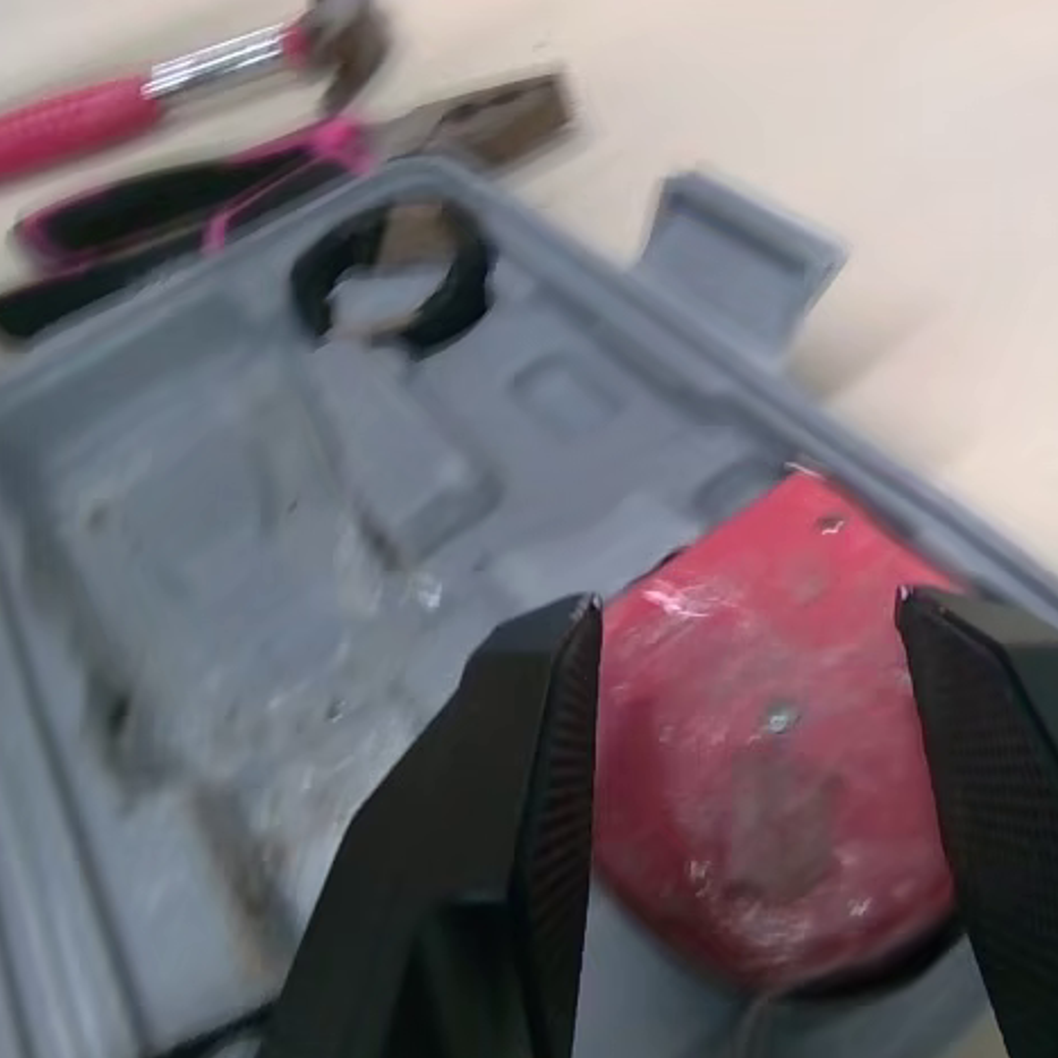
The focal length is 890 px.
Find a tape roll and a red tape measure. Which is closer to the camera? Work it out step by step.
Tape roll: pixel (322, 288), depth ~ 19.8 cm
Red tape measure: pixel (773, 762), depth ~ 10.9 cm
Compare the depths: 10.9 < 19.8
Closer: red tape measure
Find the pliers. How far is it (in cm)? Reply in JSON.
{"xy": [232, 186], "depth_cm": 25.1}
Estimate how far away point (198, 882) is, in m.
0.121
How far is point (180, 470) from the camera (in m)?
0.179
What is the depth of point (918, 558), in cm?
12.5
